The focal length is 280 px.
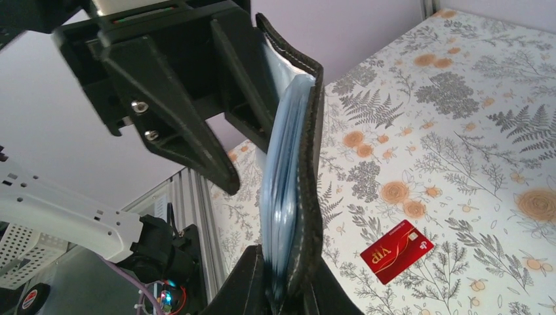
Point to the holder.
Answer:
(313,131)

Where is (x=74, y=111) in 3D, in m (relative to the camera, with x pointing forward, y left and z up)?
(0.600, 0.441, 0.104)

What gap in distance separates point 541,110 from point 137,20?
53.5 cm

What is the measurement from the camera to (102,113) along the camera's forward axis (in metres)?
0.151

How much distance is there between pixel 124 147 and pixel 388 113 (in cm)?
60.8

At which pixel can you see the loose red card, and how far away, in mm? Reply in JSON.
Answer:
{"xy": [397, 251], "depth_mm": 388}

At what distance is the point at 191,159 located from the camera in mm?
133

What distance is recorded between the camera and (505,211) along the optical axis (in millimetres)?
356

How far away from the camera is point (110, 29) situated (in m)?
0.123

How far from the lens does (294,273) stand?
0.063 metres

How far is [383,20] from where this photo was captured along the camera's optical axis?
0.688m

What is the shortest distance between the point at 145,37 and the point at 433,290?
1.291ft

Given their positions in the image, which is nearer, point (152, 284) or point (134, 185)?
point (152, 284)

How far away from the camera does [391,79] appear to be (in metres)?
0.603

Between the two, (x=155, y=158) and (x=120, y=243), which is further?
(x=155, y=158)

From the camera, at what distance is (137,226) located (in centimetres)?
43.5

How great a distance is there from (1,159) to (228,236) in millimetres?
353

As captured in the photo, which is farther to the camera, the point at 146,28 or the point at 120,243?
the point at 120,243

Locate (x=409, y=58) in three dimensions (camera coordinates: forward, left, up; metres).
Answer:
(0.617, -0.287, 0.225)
